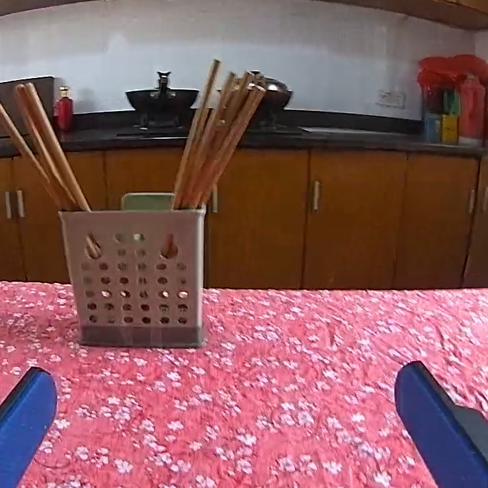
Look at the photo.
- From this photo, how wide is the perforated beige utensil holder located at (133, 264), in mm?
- 128 mm
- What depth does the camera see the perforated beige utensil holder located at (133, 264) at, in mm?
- 370 mm
